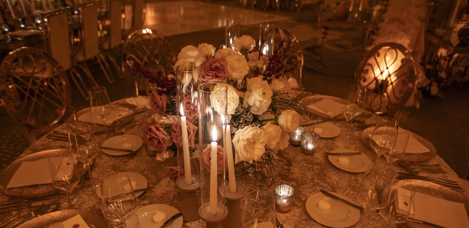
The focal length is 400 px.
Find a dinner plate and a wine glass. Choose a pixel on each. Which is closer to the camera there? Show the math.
Dinner plate: at (407, 156), depth ≈ 148.0 cm
Wine glass: at (83, 145), depth ≈ 131.9 cm
Depths: 131.9 < 148.0
Closer: wine glass
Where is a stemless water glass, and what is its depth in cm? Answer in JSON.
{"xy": [117, 196], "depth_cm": 104.8}
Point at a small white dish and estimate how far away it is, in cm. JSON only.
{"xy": [132, 178], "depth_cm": 129.8}
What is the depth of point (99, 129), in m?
1.582
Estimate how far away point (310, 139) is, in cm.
143.3
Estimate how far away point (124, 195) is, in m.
1.058
